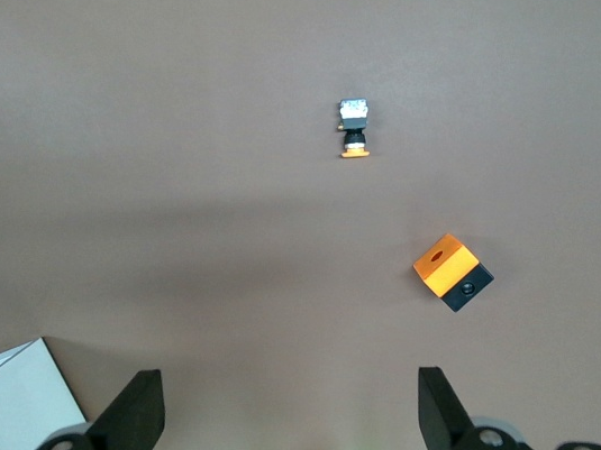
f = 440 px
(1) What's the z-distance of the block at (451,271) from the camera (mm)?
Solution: around 568 mm
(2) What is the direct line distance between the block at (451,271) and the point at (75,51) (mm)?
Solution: around 594 mm
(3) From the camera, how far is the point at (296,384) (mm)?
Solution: around 699 mm
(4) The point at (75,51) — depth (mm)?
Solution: around 607 mm
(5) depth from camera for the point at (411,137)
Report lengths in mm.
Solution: around 607 mm
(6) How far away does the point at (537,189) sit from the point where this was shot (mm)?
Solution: around 613 mm
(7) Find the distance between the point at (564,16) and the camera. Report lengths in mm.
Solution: around 562 mm
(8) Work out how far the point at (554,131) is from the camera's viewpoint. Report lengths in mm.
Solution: around 595 mm
